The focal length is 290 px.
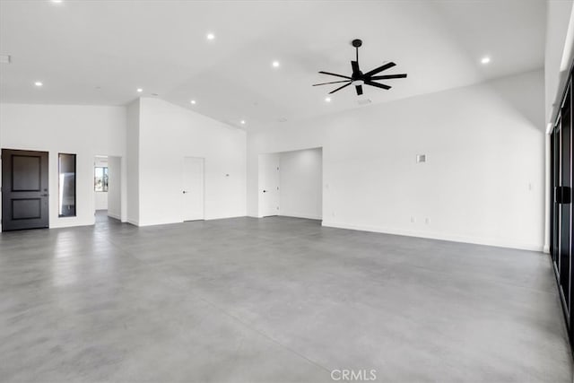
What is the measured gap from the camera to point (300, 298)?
3.22 metres

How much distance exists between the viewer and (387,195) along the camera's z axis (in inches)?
292

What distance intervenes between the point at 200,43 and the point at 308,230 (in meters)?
5.12

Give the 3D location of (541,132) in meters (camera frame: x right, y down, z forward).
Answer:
(4.63, -1.08, 5.33)

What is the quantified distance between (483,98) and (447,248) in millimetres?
3129

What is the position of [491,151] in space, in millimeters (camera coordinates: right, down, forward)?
(4068, -805, 5840)

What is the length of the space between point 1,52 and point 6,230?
16.6ft

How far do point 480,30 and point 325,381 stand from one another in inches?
199

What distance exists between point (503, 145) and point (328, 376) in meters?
5.86

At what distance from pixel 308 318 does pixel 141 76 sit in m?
6.77

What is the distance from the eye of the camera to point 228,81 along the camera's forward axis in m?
7.16

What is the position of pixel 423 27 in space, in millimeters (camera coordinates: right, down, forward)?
(2074, -2488, 4441)

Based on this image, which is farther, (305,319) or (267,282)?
(267,282)

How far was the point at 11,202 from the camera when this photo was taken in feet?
25.3

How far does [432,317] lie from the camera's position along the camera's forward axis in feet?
8.98

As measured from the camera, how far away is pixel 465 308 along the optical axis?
2.96m

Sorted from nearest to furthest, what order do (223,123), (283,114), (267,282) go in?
(267,282) → (283,114) → (223,123)

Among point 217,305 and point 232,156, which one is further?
point 232,156

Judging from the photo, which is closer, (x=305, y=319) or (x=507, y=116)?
(x=305, y=319)

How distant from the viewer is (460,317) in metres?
2.74

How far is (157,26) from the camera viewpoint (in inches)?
189

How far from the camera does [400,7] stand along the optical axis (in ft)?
13.5

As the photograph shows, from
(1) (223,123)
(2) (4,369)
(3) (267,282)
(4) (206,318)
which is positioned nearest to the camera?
(2) (4,369)
